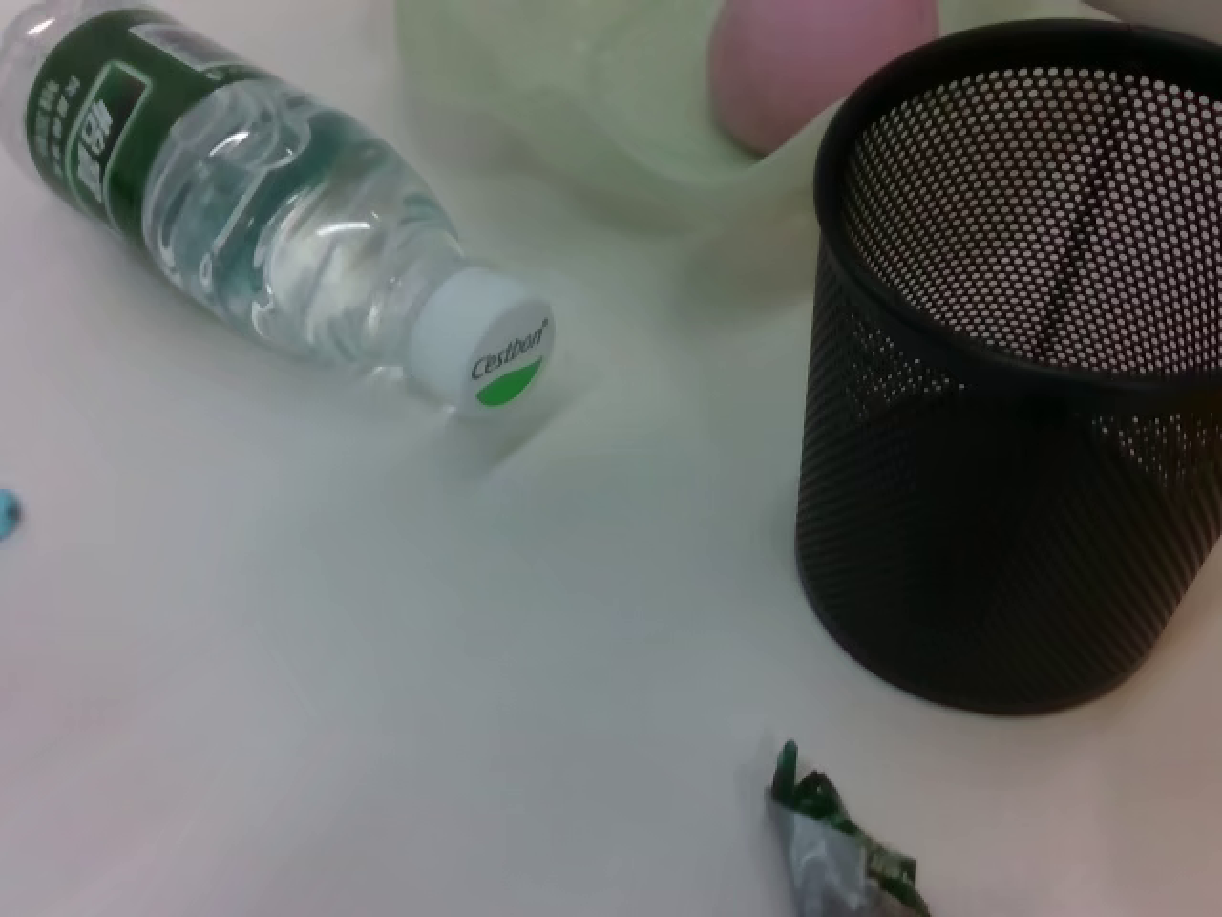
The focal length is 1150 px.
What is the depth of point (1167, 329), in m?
0.223
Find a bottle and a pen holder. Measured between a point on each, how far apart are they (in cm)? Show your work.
Bottle: at (289, 213), depth ≈ 25.4 cm
Pen holder: at (1012, 383), depth ≈ 15.6 cm
Offset across the image ≈ 13.3 cm
Depth offset = 25.4 - 15.6 = 9.8 cm
Straight-line distance = √(offset across the image² + depth offset²) = √(13.3² + 9.8²) = 16.5 cm
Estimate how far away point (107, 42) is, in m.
0.279
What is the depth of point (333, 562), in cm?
26.5
